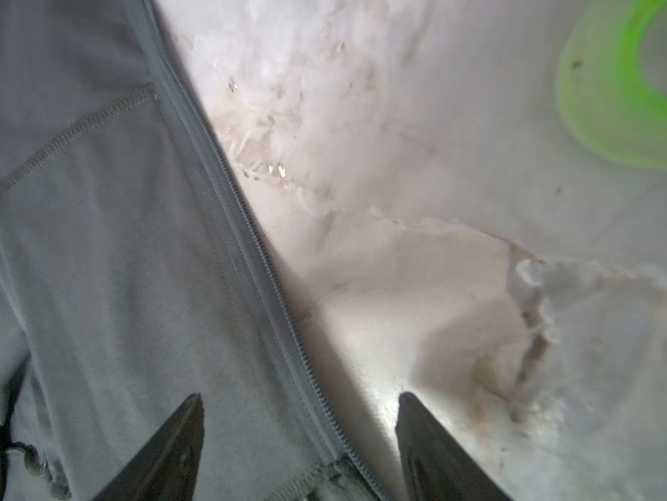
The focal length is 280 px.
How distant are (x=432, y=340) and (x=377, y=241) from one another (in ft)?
0.125

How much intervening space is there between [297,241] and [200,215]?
0.052 m

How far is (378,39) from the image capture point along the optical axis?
0.101 meters

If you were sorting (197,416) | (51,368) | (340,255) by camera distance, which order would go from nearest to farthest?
1. (197,416)
2. (340,255)
3. (51,368)

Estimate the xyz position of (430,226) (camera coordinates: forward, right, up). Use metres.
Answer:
(0.101, 0.033, 0.008)

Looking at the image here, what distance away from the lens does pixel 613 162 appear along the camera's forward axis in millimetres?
84

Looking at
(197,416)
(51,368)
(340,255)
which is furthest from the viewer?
(51,368)

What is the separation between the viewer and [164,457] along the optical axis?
63 millimetres

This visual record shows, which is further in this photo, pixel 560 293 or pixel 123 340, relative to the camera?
pixel 123 340

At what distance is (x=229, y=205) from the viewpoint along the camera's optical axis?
12.9 centimetres

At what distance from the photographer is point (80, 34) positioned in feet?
0.446

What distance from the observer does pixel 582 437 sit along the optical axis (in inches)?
3.62

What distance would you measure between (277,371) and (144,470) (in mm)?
67

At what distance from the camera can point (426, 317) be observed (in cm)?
10.5

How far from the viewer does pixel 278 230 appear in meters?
0.124

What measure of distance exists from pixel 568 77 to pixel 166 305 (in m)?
0.169

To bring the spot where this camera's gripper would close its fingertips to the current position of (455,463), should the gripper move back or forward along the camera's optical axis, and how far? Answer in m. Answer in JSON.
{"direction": "back", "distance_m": 0.025}

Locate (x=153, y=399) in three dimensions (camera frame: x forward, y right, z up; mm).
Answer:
(129, -89, -69)

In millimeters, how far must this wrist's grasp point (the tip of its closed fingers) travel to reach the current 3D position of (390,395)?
38

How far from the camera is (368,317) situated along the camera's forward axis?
4.43 inches

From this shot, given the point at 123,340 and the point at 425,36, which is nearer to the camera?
the point at 425,36

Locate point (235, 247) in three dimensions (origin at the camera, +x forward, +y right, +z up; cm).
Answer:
(12.8, -4.7, 0.1)

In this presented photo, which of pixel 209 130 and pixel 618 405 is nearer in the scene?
pixel 618 405

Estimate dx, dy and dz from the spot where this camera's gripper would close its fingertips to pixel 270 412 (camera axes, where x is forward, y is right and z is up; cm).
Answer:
(3.1, -1.7, -1.9)

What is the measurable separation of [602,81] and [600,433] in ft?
0.300

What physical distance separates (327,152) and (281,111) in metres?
0.028

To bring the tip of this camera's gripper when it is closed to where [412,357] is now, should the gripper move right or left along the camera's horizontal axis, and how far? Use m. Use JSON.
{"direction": "right", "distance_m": 0.041}
